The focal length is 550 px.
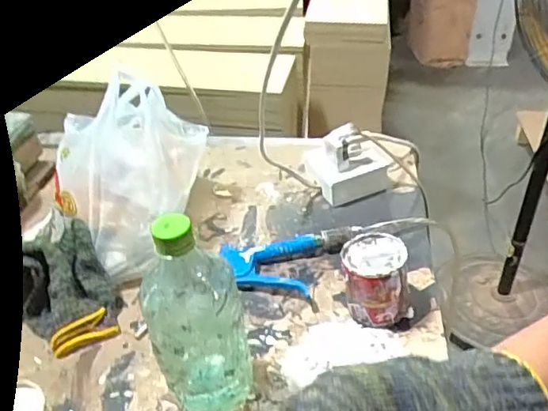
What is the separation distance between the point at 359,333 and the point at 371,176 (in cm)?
26.5

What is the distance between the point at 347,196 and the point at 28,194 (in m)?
0.50

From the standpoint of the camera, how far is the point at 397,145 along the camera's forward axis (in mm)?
859

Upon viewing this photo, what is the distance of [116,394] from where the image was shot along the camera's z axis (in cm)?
56.3

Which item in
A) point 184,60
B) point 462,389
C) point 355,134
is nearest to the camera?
point 462,389

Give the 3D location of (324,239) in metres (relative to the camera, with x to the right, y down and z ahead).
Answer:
(0.063, 0.042, 0.691)

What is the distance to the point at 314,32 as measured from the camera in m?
1.77

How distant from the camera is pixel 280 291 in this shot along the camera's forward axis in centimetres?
64.2

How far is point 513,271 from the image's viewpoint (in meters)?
1.69

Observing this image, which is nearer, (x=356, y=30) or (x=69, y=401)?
(x=69, y=401)

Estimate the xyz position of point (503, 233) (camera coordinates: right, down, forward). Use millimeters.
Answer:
(834, 102, 2012)

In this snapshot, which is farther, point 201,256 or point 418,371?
point 201,256

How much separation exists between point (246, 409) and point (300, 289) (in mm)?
155

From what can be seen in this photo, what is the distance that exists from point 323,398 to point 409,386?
1.41 inches

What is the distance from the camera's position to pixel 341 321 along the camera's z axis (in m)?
0.60

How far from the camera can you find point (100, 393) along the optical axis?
56.3 cm

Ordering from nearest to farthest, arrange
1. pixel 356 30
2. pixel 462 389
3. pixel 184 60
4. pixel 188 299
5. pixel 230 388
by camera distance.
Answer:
pixel 462 389, pixel 188 299, pixel 230 388, pixel 184 60, pixel 356 30

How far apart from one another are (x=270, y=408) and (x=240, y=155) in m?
0.51

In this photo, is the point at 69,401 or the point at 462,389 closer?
the point at 462,389

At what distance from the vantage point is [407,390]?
0.22 meters

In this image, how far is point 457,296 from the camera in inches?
70.32

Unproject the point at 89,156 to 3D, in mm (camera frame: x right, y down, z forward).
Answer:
(-234, -63, 699)

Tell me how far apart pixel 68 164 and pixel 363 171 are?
38.8 cm
